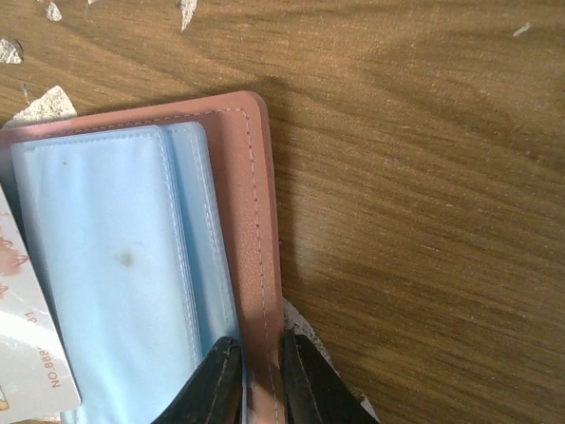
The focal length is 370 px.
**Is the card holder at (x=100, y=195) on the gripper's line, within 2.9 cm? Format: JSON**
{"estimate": false}

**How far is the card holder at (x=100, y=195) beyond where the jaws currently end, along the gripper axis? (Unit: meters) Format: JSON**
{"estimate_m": 0.020}

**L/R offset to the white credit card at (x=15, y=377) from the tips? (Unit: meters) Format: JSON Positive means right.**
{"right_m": -0.080}

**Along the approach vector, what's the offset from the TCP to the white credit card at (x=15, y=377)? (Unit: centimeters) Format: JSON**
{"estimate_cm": 1.4}

